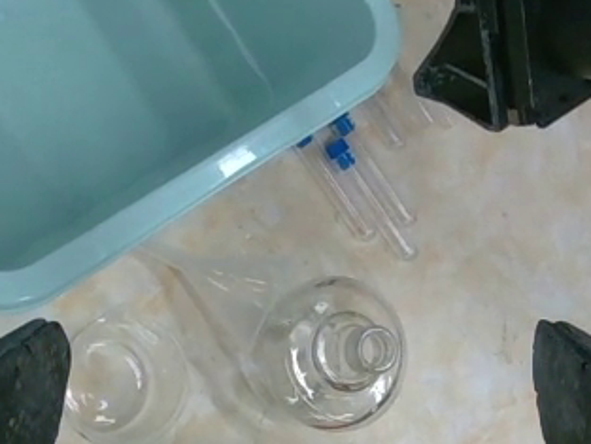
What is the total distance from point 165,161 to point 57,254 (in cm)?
17.6

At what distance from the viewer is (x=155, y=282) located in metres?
0.434

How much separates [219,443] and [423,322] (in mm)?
142

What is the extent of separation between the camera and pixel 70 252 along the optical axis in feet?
0.914

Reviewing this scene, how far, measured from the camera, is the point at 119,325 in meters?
0.422

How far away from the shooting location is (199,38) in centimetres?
45.5

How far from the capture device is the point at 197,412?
428mm

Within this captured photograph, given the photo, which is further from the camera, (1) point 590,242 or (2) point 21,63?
(1) point 590,242

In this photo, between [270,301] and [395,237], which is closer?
[270,301]

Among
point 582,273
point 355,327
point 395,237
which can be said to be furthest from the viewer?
point 582,273

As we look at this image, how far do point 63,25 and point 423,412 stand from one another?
0.297 meters

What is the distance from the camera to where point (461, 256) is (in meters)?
0.506

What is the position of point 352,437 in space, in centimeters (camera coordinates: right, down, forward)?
(3.2, 12.1, 45.8)

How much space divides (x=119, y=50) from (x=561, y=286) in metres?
0.312

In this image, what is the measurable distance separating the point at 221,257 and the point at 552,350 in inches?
12.77

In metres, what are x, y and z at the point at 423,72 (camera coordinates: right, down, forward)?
(0.071, -0.083, 0.455)

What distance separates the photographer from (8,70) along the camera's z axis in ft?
1.396

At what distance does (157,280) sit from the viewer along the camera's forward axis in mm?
434

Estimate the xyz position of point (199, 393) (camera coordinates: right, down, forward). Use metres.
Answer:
(-0.051, 0.091, 0.430)

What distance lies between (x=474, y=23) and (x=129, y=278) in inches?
8.57

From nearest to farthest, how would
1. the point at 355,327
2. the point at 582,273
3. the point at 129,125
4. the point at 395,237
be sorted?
the point at 355,327, the point at 129,125, the point at 395,237, the point at 582,273

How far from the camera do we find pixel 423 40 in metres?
0.528
